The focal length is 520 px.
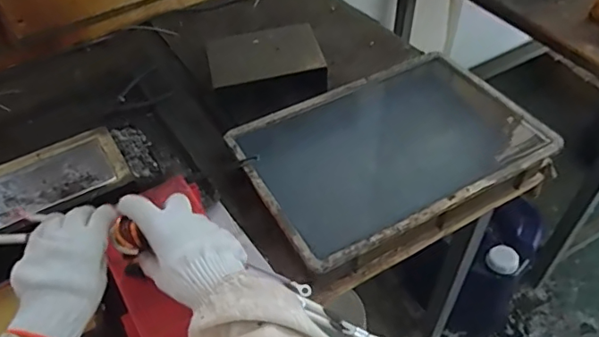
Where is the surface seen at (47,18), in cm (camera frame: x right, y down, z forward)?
(-55.8, -33.3, 113.2)

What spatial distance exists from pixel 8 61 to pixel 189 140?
1.660 ft

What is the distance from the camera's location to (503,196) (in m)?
0.839

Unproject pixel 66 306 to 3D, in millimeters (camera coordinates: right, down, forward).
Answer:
(-218, 129, 472)

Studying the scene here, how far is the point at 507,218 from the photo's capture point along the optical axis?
1342 mm

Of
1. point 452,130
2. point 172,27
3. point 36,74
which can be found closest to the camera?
point 452,130

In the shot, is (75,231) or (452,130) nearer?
(75,231)

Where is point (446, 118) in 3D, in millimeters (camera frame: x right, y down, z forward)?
(251, -85, 912)

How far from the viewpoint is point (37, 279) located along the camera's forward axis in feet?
1.572

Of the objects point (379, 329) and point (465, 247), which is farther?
point (379, 329)

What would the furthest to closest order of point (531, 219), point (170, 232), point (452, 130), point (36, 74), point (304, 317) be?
1. point (531, 219)
2. point (36, 74)
3. point (452, 130)
4. point (170, 232)
5. point (304, 317)

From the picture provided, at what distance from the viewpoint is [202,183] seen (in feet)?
2.668

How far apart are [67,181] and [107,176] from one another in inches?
2.41

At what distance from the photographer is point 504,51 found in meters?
2.146

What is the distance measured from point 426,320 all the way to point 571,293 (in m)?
0.551

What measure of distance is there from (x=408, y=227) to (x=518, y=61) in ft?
5.769

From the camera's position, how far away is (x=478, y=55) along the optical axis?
2.143 meters

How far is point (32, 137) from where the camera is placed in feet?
3.114

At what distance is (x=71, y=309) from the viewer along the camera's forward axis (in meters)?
0.475

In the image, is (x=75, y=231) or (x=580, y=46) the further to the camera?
(x=580, y=46)

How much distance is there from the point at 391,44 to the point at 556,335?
3.270ft

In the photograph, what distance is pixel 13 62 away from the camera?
1.105m

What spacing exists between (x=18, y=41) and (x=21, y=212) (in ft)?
1.896
